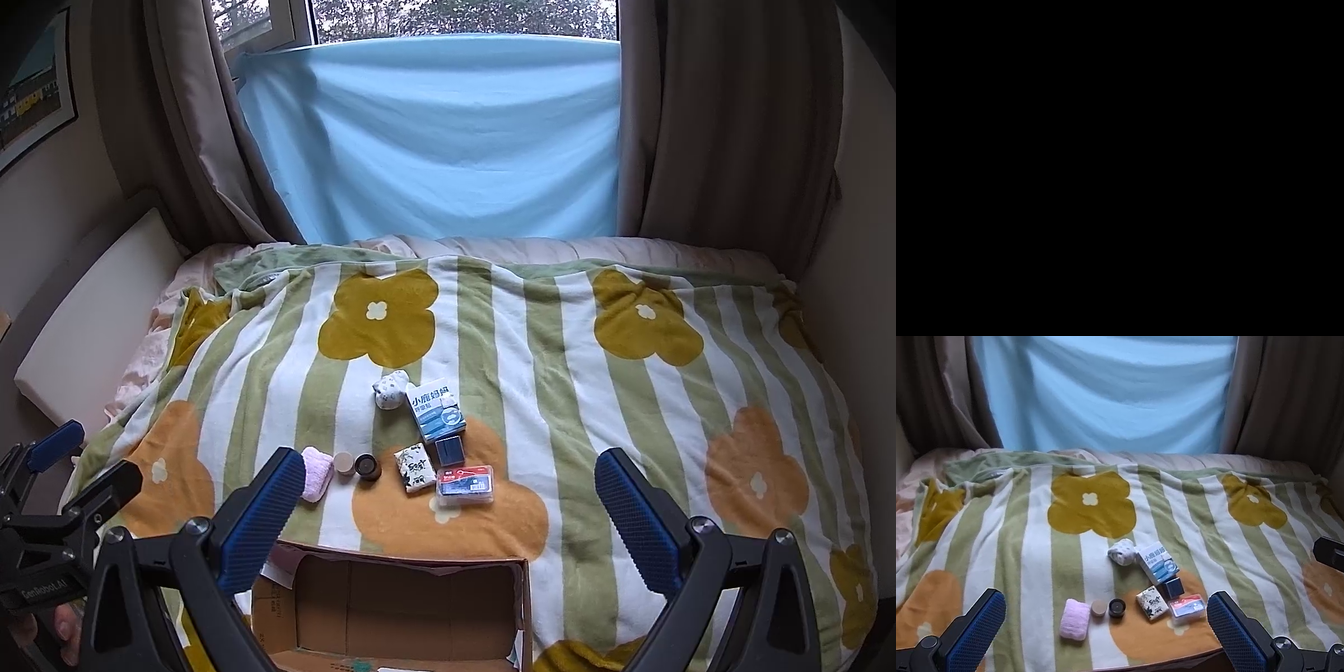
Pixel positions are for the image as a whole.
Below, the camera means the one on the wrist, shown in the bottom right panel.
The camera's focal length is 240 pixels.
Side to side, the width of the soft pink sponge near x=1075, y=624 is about 5.4 cm.
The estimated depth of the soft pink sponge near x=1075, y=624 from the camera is 43.8 cm.
